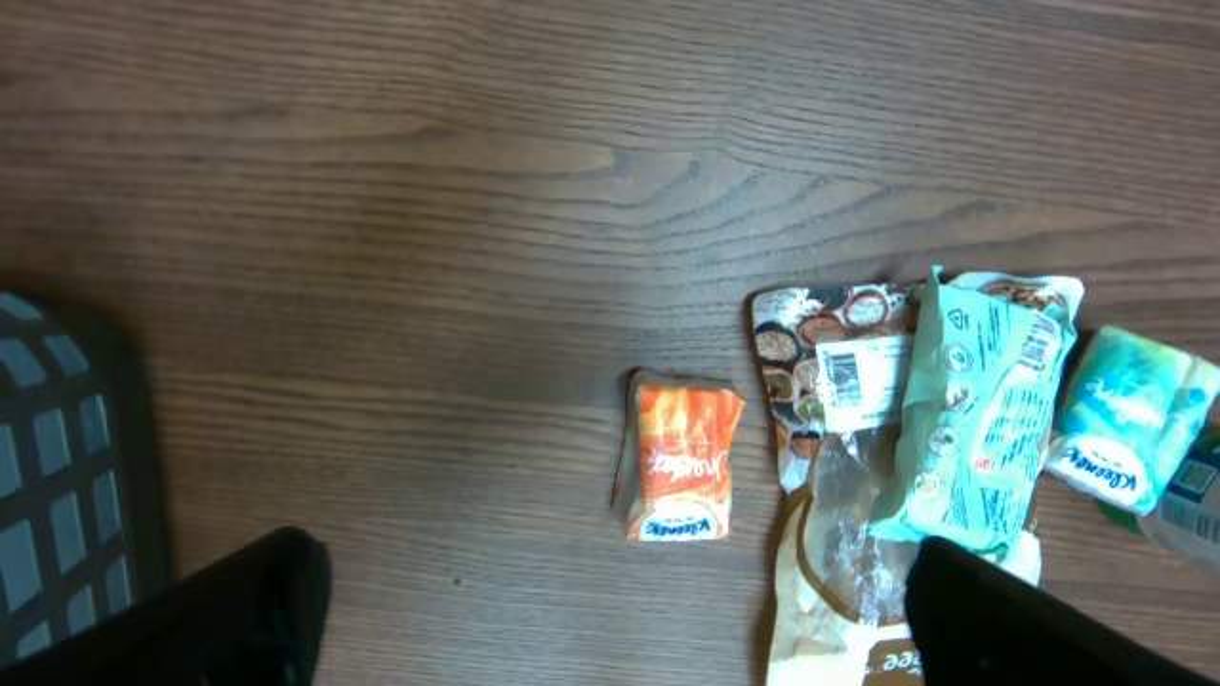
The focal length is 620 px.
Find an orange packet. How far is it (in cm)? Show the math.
Location: (671, 505)
Endpoints: (667, 540), (687, 377)
Apparent span = √((687 - 667)² + (540 - 377)²) = 164 px
Actual span ≈ 7.5 cm
Distance from the camera = focal length · actual span / apparent span = 620 · 7.5 / 164 = 28.4 cm
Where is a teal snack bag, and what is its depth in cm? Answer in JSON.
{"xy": [997, 332], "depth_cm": 26.2}
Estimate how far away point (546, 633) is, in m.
0.317
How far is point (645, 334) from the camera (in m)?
0.297
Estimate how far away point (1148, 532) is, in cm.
29.6
